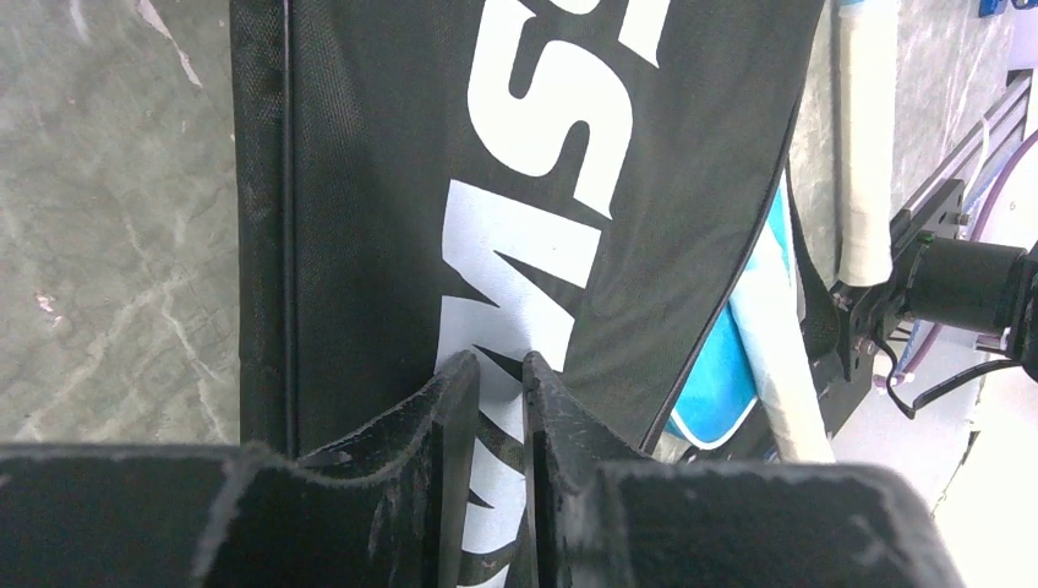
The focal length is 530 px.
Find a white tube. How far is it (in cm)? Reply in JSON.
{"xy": [874, 180], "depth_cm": 29.3}
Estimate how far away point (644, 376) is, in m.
0.176
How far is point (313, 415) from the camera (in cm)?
13.2
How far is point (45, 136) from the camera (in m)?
0.101
